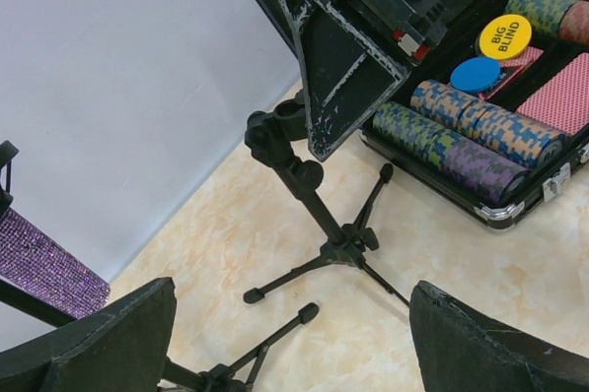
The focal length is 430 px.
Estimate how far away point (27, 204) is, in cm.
52.9
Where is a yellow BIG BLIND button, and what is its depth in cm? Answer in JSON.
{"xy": [504, 36], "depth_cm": 45.2}
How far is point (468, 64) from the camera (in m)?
0.466
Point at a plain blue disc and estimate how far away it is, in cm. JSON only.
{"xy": [476, 74], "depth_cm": 45.3}
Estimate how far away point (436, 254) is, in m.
0.393
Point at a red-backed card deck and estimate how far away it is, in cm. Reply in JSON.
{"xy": [588, 91], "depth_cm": 38.3}
